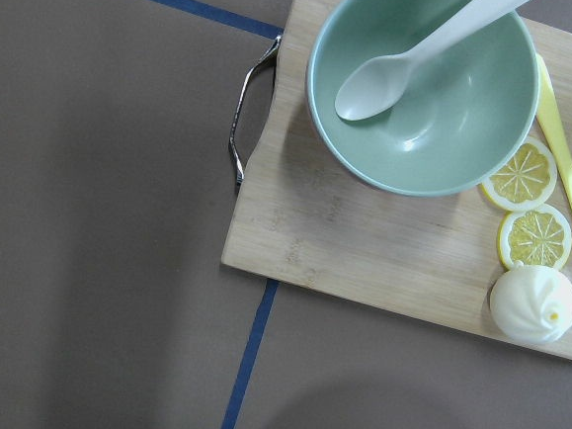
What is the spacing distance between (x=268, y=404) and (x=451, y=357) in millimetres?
149

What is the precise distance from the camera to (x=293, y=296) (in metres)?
0.353

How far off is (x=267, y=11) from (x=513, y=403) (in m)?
0.362

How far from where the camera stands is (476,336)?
363 millimetres

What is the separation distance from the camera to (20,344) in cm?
34.3

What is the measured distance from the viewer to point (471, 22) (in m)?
0.274

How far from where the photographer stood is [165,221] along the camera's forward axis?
34.5 centimetres

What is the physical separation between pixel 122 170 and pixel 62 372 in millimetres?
160

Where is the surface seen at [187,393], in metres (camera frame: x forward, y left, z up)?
(0.353, 0.076, -0.138)

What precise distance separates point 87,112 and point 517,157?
328 mm

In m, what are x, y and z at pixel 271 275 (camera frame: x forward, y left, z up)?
(0.345, 0.011, -0.046)

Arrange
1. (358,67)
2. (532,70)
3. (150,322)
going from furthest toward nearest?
(150,322), (358,67), (532,70)

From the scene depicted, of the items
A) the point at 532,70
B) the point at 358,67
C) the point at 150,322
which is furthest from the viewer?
the point at 150,322

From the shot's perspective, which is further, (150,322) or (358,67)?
(150,322)

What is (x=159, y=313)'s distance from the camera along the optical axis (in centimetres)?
34.8

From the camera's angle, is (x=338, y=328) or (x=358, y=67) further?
(x=338, y=328)

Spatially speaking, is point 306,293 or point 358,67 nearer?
point 358,67

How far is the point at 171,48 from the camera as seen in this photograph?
13.33 inches

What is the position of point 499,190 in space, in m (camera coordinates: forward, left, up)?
(0.353, -0.163, 0.019)

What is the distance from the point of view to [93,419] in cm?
34.9

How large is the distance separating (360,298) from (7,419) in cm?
28.4

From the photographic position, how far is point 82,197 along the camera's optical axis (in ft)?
1.116

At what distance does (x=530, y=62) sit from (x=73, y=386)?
388 mm
